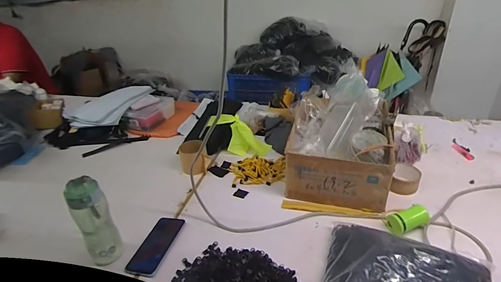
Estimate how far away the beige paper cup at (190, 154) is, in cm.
96.2
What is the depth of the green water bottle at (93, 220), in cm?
68.0
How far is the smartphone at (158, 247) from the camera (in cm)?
73.0
